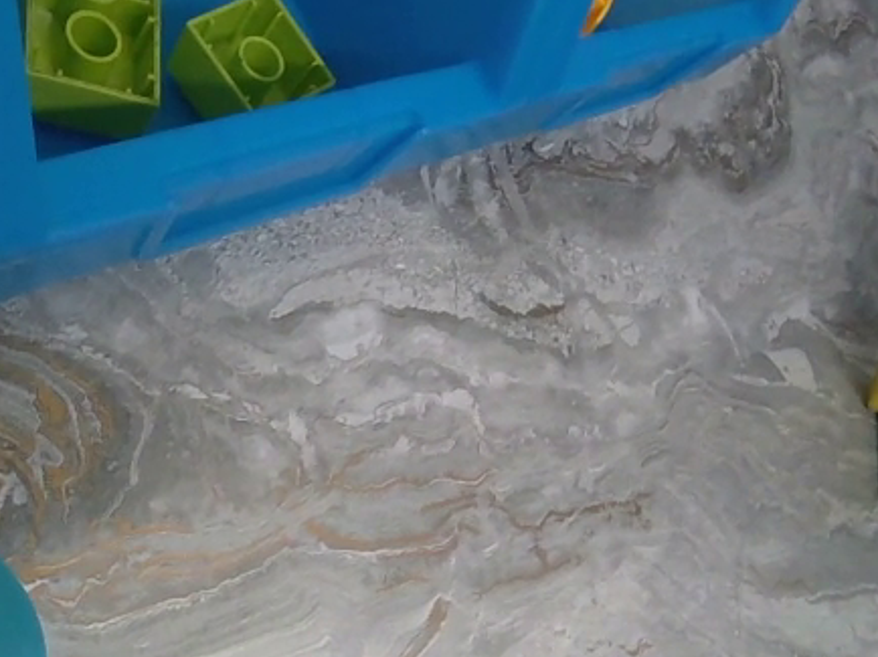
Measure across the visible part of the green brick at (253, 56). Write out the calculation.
Real size ≈ 3.7 cm
Edges: (183, 86), (304, 35)
Size in the image = √((304 − 183)² + (86 − 35)²) = 131 px
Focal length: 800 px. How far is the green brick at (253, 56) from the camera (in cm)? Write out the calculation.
Distance = focal length × real size ÷ size in the image = 800 × 3.7 ÷ 131 = 22.6 cm
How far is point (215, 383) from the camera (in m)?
0.22
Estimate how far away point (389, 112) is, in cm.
19.0
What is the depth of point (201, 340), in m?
0.22
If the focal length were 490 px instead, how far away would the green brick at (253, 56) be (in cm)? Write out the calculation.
Distance = focal length × real size ÷ size in the image = 490 × 3.7 ÷ 131 = 13.8 cm
